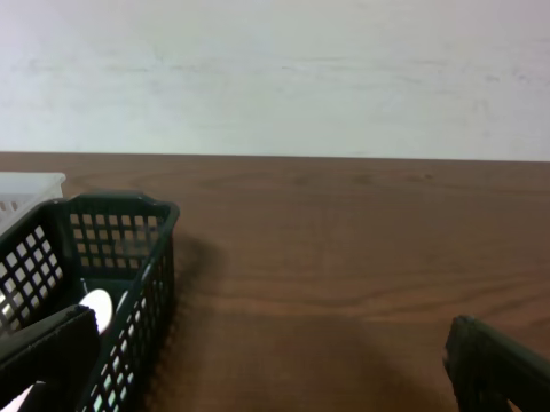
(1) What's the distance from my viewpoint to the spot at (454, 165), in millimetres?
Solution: 587 millimetres.
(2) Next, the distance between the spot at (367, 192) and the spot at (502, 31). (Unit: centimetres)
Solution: 28.9 centimetres.
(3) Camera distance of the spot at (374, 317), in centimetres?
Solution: 32.0 centimetres.
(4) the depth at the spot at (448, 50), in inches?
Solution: 20.6 inches.
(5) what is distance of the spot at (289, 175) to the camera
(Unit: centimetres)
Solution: 55.5 centimetres.
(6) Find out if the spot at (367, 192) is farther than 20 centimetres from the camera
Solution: Yep.
